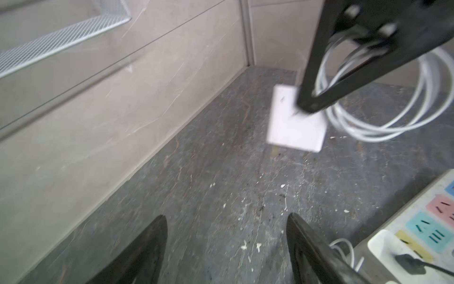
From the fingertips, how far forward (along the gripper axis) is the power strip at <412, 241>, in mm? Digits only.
62

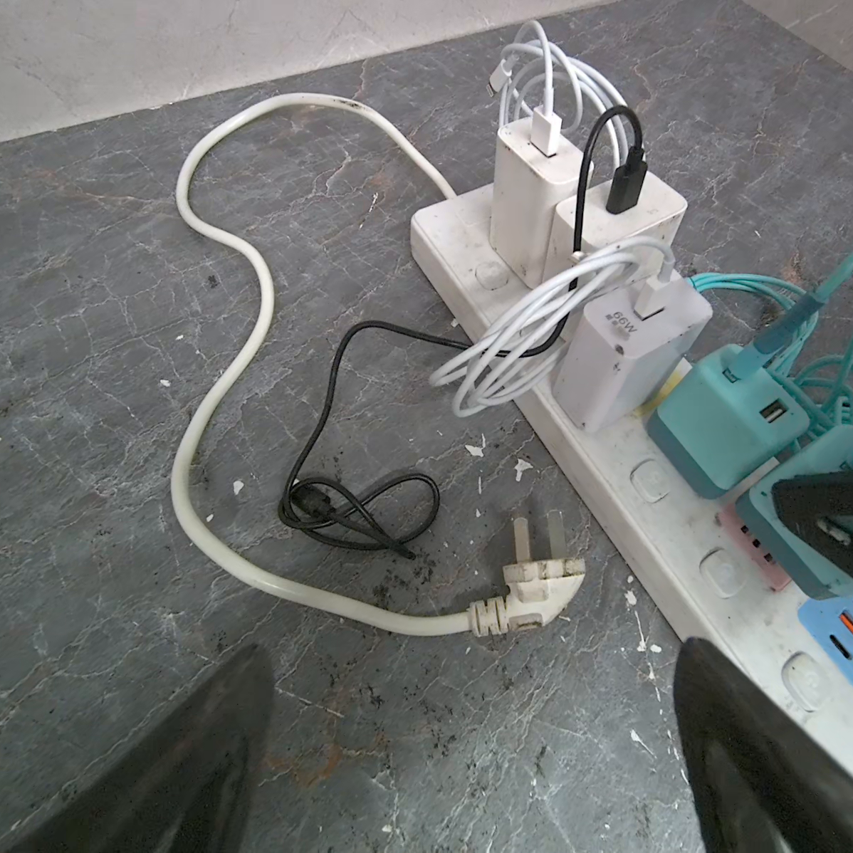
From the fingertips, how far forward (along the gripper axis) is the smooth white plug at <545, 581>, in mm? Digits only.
77

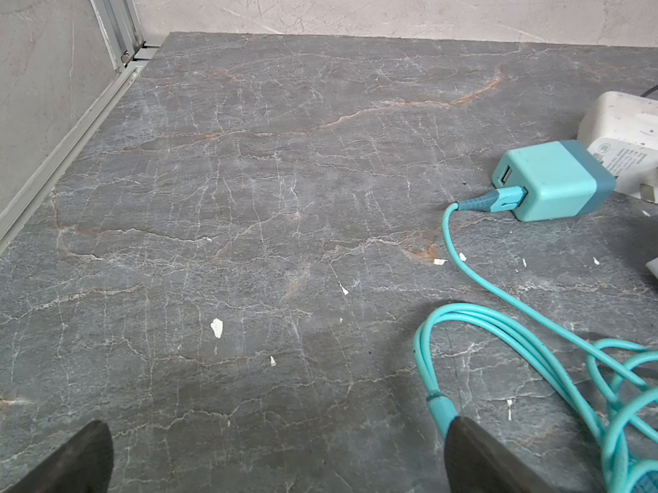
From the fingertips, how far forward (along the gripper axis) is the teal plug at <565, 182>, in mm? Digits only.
126

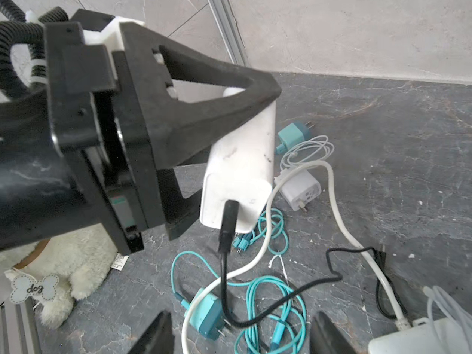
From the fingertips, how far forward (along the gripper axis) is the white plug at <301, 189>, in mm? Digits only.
254

